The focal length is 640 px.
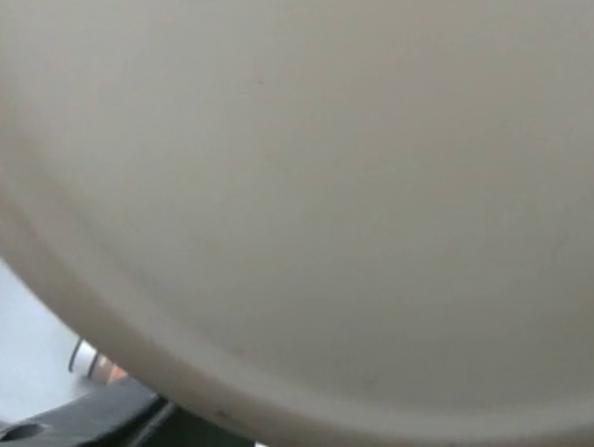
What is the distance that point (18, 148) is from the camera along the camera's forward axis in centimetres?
6.3

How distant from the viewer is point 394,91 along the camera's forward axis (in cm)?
5.6

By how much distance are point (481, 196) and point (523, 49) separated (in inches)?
0.52

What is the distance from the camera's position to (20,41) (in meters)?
0.063

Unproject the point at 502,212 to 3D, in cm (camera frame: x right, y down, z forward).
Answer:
(1.8, -0.1, 5.4)

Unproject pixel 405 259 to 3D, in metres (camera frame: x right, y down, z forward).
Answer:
(0.010, 0.003, 0.057)

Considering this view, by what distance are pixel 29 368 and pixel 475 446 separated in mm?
2421

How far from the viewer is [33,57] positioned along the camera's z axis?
0.063 meters

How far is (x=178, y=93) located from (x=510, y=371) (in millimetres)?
40

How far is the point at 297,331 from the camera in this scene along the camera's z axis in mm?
59

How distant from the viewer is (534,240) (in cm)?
5.4

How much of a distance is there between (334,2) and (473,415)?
0.039m

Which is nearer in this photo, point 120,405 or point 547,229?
point 547,229

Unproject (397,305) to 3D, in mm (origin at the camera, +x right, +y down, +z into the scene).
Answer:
(9, 7, 57)

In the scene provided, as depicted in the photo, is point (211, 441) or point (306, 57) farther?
point (211, 441)

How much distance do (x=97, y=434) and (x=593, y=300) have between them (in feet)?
0.181

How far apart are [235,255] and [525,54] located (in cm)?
3.2

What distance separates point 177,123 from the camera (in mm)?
61

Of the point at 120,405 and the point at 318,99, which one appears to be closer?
the point at 318,99

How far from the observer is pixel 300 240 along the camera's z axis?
59 millimetres

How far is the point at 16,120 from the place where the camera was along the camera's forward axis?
0.063 metres
